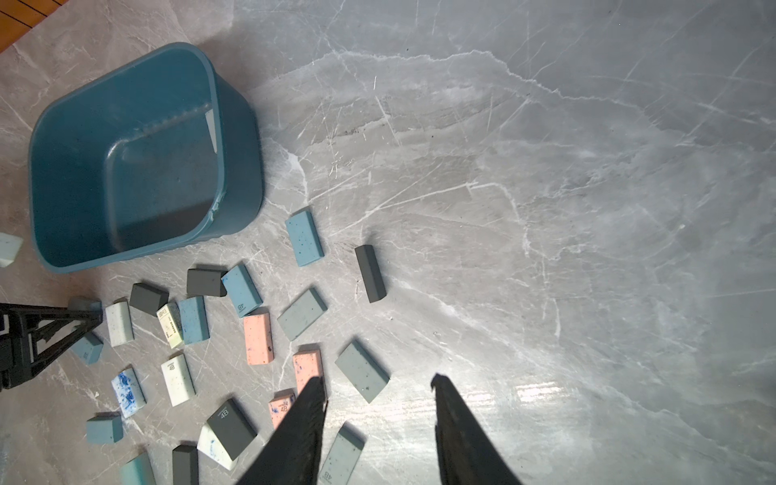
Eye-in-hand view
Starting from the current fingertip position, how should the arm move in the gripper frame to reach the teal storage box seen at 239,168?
The fingertips need to go 12.4 cm left, 3.1 cm up and 17.4 cm forward.
